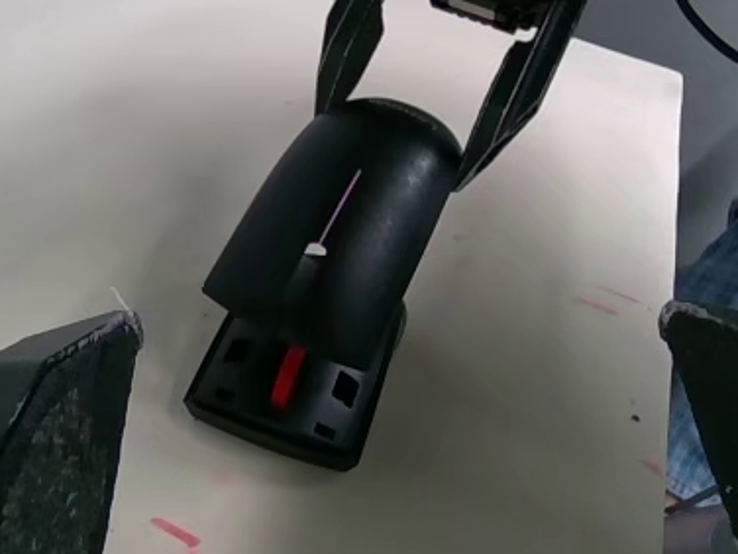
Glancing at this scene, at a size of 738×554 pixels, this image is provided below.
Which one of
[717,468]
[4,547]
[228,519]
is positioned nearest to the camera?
[4,547]

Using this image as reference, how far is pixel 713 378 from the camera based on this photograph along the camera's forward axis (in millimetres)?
94

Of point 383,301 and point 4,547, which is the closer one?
point 4,547

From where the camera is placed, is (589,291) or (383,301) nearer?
(383,301)

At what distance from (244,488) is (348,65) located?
5.87 inches

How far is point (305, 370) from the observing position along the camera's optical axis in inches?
10.07

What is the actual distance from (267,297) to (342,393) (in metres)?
0.050

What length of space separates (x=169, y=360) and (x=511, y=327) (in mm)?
147

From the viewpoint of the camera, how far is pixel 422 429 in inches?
10.90

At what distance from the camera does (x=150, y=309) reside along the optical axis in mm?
295

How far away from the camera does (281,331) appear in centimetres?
23.2

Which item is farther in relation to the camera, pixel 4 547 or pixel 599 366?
pixel 599 366

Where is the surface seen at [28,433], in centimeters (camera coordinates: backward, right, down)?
(-6.7, -3.0, 1.4)

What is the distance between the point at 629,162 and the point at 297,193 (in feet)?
1.123

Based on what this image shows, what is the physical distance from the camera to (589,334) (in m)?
0.345

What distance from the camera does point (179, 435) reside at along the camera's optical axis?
0.826 feet

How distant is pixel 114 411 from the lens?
9.3cm

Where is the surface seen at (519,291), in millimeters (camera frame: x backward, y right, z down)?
(-361, 70, 7)

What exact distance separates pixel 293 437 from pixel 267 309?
0.041 m

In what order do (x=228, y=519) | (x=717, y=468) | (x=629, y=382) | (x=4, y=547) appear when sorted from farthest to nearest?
(x=629, y=382), (x=228, y=519), (x=717, y=468), (x=4, y=547)

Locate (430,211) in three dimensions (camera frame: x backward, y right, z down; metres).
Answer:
(-0.257, 0.021, -0.022)

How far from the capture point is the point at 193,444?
25.0 cm

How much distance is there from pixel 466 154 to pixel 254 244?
0.257 feet
